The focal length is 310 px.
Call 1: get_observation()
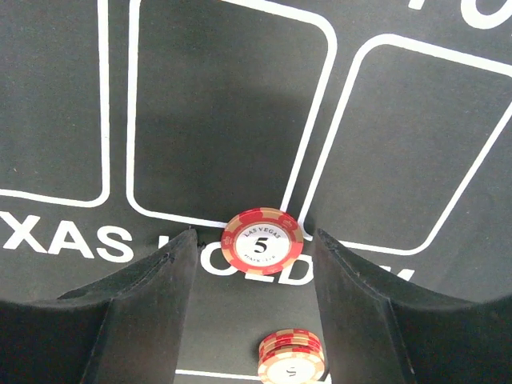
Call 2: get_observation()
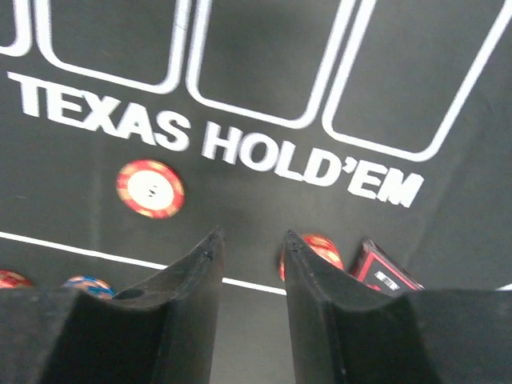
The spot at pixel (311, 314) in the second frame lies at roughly 78 mm from the camera.
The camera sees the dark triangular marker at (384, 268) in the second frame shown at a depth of 223 mm.
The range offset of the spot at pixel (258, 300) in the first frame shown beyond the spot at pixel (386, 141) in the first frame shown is 46 mm.
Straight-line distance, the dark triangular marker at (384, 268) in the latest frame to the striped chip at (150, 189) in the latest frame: 170 mm.
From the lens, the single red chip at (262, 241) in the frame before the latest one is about 152 mm away.
